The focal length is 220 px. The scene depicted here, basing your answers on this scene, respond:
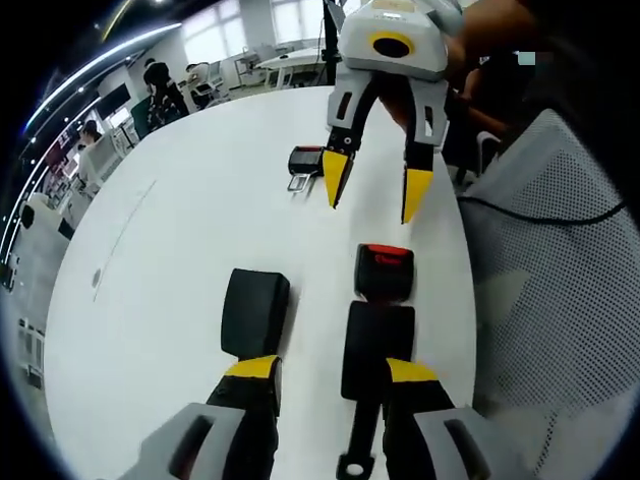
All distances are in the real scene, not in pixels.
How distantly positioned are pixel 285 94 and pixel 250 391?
67.9 cm

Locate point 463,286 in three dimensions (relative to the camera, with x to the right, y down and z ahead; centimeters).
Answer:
(13.7, 4.2, 17.0)

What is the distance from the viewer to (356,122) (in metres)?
0.159

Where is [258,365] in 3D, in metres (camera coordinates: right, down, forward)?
(-0.030, 0.060, 0.089)

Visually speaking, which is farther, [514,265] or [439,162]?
[439,162]

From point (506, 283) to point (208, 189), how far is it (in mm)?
404

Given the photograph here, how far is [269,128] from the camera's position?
38.5cm

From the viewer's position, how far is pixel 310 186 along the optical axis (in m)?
0.265

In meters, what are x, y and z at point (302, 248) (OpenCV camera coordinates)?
(-0.017, 0.009, 0.215)

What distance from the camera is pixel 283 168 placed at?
0.296 metres

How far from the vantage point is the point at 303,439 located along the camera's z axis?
116mm

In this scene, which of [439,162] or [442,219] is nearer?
[442,219]

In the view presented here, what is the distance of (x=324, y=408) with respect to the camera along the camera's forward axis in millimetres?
131

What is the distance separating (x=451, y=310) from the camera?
16.0 cm

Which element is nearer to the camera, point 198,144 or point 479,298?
point 479,298

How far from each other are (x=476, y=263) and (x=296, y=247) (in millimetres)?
199

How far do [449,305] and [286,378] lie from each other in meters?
0.156

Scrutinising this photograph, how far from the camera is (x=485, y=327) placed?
0.157 meters

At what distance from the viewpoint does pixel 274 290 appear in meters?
0.162

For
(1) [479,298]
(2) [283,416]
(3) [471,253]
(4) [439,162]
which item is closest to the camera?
(2) [283,416]

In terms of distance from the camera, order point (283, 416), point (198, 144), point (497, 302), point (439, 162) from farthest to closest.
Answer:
point (198, 144) → point (439, 162) → point (497, 302) → point (283, 416)

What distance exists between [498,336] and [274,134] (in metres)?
0.447

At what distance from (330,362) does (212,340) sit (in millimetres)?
113
